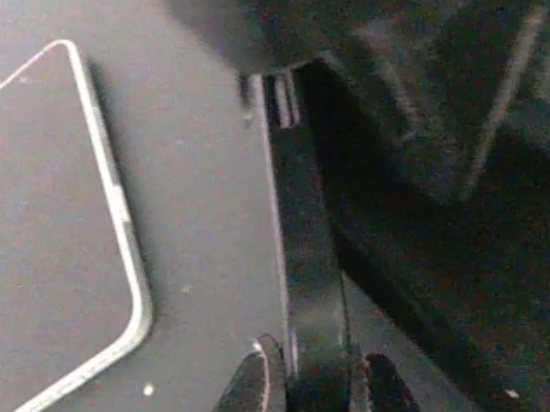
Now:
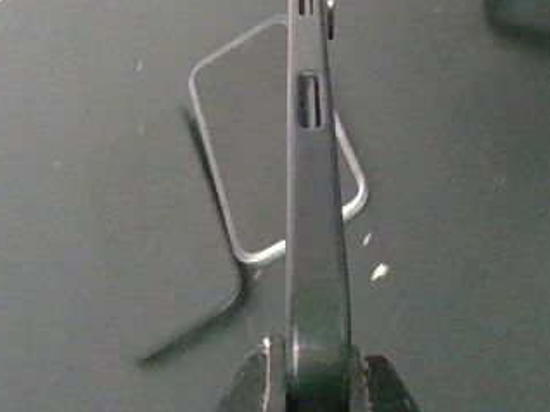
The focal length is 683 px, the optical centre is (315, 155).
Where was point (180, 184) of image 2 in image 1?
out of view
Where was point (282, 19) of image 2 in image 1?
[73, 39]
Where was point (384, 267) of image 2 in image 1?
out of view
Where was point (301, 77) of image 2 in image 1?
moved
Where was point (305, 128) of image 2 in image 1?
moved
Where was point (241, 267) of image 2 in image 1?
out of view
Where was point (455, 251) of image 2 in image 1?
out of view
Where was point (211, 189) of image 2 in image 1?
out of view
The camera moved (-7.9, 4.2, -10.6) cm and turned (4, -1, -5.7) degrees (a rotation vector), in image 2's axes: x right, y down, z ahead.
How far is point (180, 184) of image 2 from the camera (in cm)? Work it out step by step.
Same point in image 1: out of view, so can't triangulate
Estimated depth ≈ 36.9 cm
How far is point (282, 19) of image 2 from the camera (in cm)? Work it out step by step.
Same point in image 1: (73, 39)
Lens distortion: small
Without the rotation = (73, 39) rotated by (-4, 1, 5.7) degrees = (99, 66)
Parallax in x = 99 - 282 = -183 px
Pixels from centre = 99 - 315 = -216 px
Depth = (focal length × move right - pixels from centre × move ahead) / parallax = (683 × (-7.9) - (-216) × (-10.6)) / (-183) = (-5395.7 - 2289.6) / (-183) = -7685.3 / (-183) = 42.0 cm
